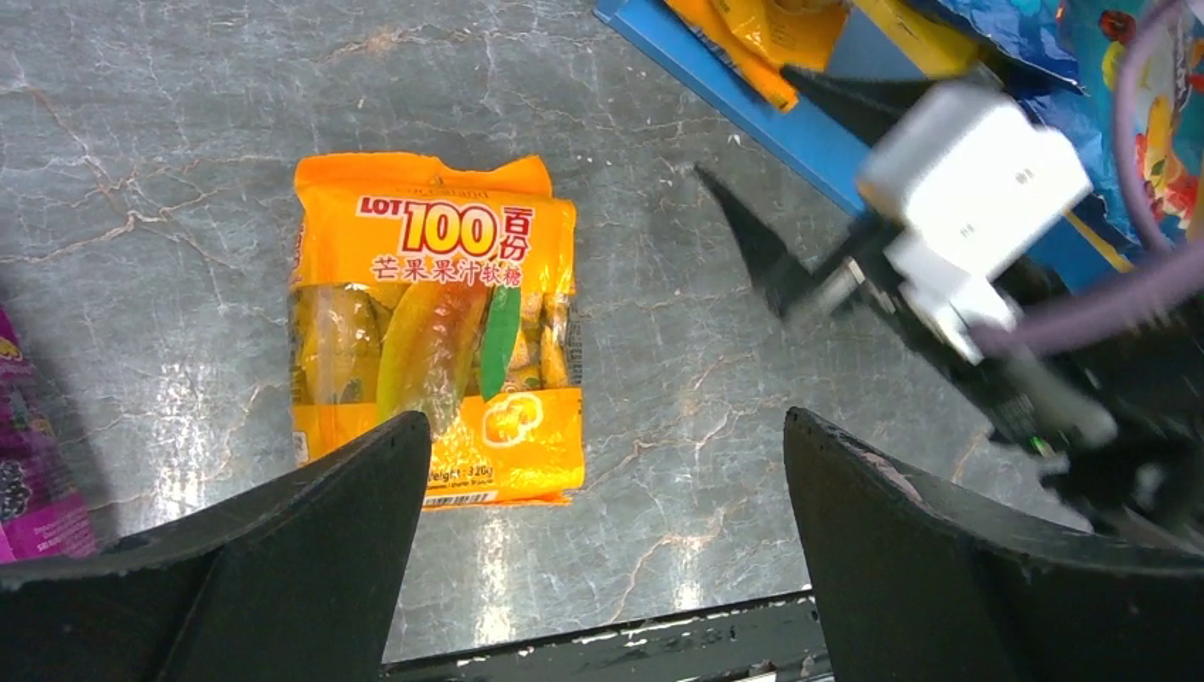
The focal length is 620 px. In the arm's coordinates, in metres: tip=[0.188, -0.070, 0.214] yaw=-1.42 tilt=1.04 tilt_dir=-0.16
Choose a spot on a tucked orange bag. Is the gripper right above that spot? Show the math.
Tucked orange bag: pixel (432, 276)
Going straight down, the gripper lands at: (462, 407)
Offset right in the picture: about -0.016 m
Offset up in the picture: about 0.057 m
Picture right, in the arm's axes = (cos(yaw), sin(yaw)) = (cos(-1.42), sin(-1.42)) = (0.150, -0.989)
Picture up, in the arm's axes = (-sin(yaw), cos(yaw)) = (0.989, 0.150)
Move = offset right * picture right + offset up * picture up = -0.016 * (0.150, -0.989) + 0.057 * (0.989, 0.150) = (0.054, 0.024) m
Goal = tip + move = (0.188, -0.070) + (0.054, 0.024) = (0.242, -0.046) m
Length of the move = sqrt(0.054^2 + 0.024^2) = 0.059 m
Lined up (within 0.02 m)? 0.059 >= 0.02, so no
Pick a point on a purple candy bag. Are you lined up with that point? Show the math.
Purple candy bag: pixel (43, 510)
Going straight down, the gripper lands at: (462, 407)
Offset right in the picture: about -0.148 m
Offset up in the picture: about -0.035 m
Picture right, in the arm's axes = (cos(yaw), sin(yaw)) = (cos(-1.42), sin(-1.42)) = (0.150, -0.989)
Picture up, in the arm's axes = (-sin(yaw), cos(yaw)) = (0.989, 0.150)
Move = offset right * picture right + offset up * picture up = -0.148 * (0.150, -0.989) + (-0.035) * (0.989, 0.150) = (-0.057, 0.141) m
Goal = tip + move = (0.188, -0.070) + (-0.057, 0.141) = (0.131, 0.071) m
Length of the move = sqrt((-0.057)^2 + 0.141^2) = 0.152 m
Lined up (within 0.02 m)? 0.152 >= 0.02, so no
